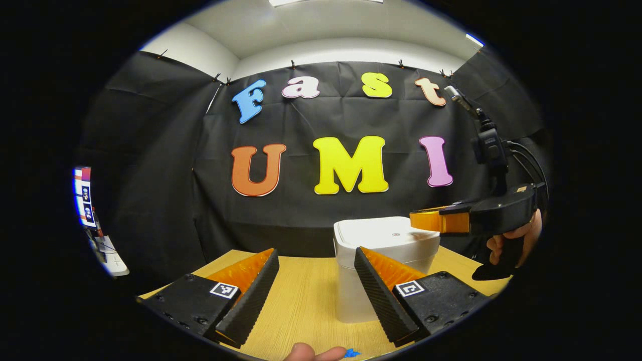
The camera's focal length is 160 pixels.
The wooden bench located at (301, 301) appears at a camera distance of thirty-two centimetres.
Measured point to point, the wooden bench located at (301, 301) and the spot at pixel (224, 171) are sixty-nine centimetres apart.
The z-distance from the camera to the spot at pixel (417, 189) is sixty-three centimetres.
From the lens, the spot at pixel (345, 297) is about twenty-one centimetres away.
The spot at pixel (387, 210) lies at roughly sixty-four centimetres from the camera.
